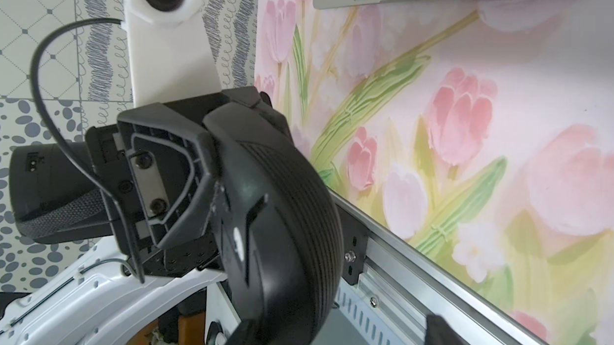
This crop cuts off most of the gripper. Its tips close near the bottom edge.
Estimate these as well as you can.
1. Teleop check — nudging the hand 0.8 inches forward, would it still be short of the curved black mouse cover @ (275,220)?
no
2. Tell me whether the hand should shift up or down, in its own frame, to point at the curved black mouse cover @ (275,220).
up
